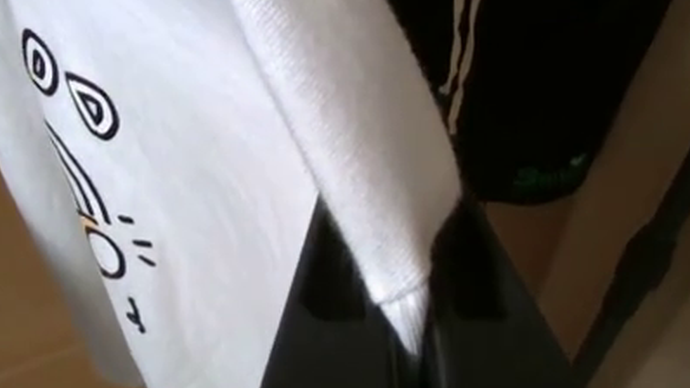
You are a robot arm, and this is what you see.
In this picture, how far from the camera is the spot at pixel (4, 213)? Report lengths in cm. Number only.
144.8
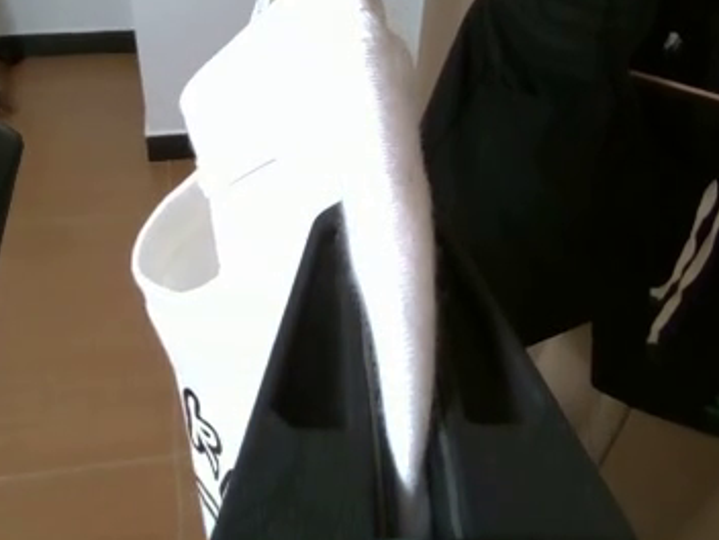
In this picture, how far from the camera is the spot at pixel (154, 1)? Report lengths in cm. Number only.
165.2
